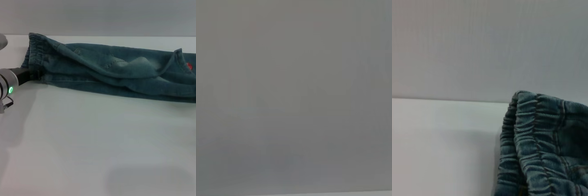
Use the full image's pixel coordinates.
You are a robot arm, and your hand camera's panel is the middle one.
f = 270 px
Query: Is it the case that the spot at (214, 164) is closer to the camera than the spot at (352, 29)? Reply YES or NO.
Result: NO.
Query: From the spot at (210, 19), how far is the spot at (374, 57) (centimetres)?
Result: 27.5
Query: Looking at this photo, what's the depth of the spot at (249, 48) (centimetres)?
Result: 44.8
Query: How far into the scene is the spot at (201, 76), counting from the camera (centimetres)?
Result: 50.3
Query: How far back from the lens is the spot at (253, 151) (centimetres)?
Result: 51.9
